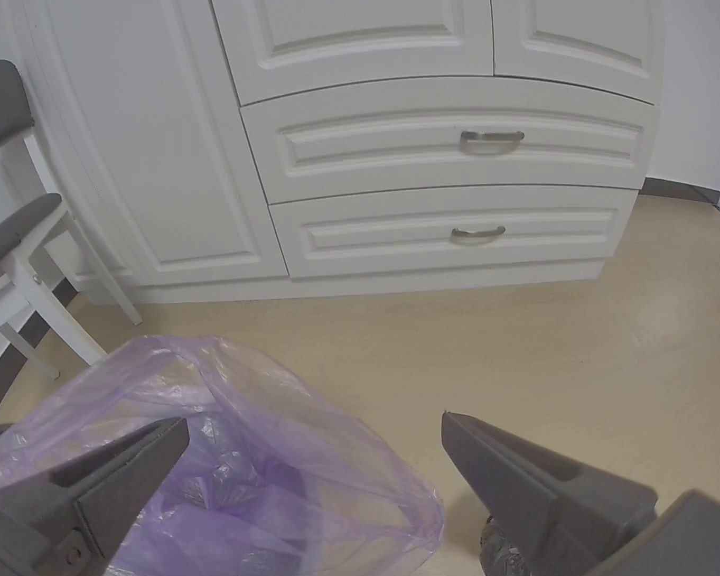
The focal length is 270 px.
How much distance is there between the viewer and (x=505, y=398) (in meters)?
0.45

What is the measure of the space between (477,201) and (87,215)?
871 millimetres

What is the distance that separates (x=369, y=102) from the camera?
1.200ft

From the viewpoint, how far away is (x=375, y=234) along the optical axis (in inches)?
20.83

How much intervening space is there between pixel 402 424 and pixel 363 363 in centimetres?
13.9

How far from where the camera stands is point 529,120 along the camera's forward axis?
380mm

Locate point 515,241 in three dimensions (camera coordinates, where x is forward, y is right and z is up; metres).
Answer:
(0.544, 0.329, 0.095)

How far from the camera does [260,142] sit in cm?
39.7

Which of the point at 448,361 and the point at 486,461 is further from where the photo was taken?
the point at 448,361

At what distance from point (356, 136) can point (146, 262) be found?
1.923 ft

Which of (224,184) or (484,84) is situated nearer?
(484,84)

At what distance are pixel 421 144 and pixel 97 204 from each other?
702mm

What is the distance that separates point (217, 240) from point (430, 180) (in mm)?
438

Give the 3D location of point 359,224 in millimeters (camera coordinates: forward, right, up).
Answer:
(516, 1, 120)

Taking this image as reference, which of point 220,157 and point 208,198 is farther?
point 208,198

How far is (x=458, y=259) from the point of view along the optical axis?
572mm

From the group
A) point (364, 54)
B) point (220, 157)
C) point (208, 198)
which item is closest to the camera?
point (364, 54)

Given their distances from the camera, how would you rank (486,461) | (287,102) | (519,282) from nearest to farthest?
(486,461) → (287,102) → (519,282)

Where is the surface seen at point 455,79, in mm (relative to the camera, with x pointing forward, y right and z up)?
(343, 153, 303)

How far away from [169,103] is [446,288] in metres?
0.68

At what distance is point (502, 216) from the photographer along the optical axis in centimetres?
50.4

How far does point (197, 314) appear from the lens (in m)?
0.64

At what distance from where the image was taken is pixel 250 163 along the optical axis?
42.1 cm
